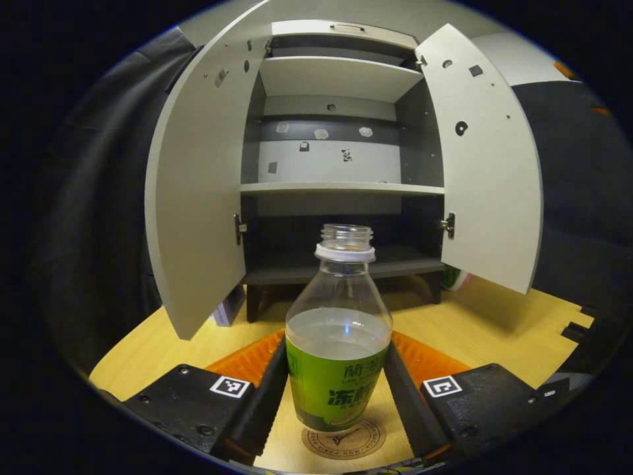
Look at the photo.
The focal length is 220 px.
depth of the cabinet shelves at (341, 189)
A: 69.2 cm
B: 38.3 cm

B: 38.3 cm

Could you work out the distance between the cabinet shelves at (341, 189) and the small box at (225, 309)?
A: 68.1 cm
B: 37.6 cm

B: 37.6 cm

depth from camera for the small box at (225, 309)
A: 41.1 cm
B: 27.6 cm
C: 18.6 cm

A: 41.1 cm

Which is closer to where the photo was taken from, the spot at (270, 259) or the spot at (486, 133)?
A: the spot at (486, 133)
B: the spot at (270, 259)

A: the spot at (486, 133)

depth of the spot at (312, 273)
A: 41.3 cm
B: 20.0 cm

A: 41.3 cm

